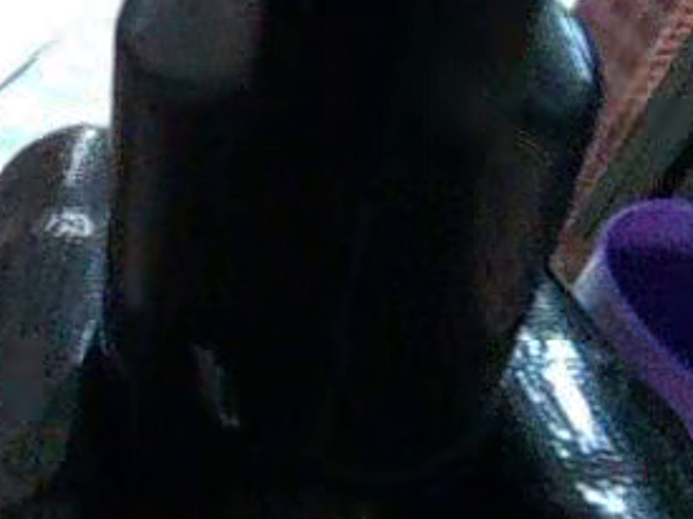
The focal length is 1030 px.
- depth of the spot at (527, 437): 66 millimeters
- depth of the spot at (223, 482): 64 millimeters
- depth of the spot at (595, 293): 965 millimeters
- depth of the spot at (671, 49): 1276 millimeters
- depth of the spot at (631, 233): 1069 millimeters
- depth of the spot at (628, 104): 1324 millimeters
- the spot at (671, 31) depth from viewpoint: 1257 millimeters
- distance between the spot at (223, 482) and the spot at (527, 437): 18 millimeters
